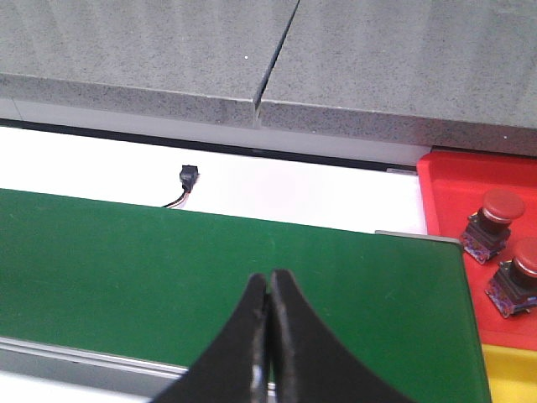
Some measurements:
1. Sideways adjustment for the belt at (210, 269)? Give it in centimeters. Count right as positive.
-5.2
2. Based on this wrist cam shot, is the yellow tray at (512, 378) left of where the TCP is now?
Nope.
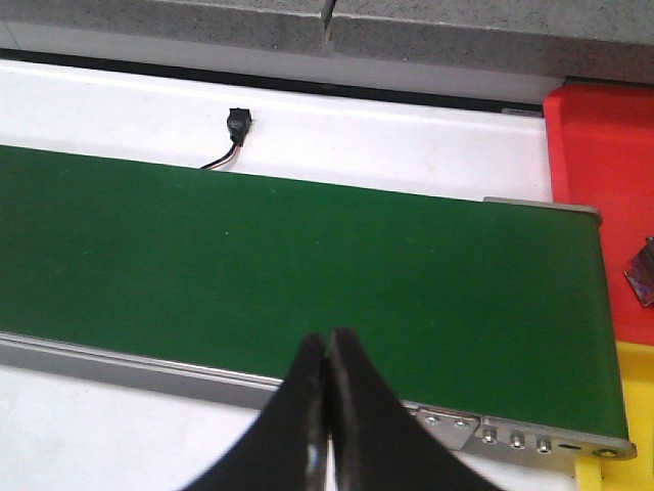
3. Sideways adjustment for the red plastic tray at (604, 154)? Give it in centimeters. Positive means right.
+25.1
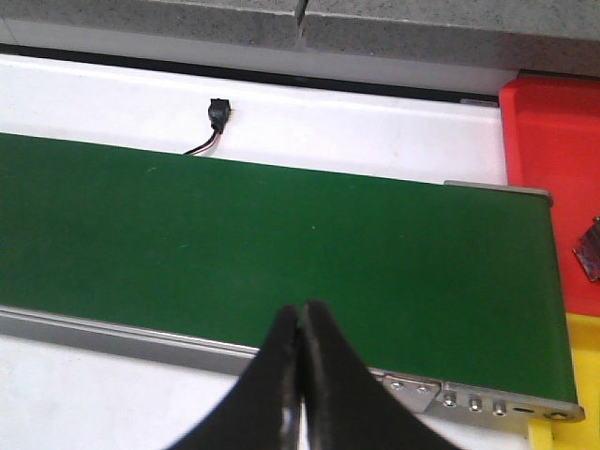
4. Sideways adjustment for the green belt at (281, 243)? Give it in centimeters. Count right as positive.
-1.6
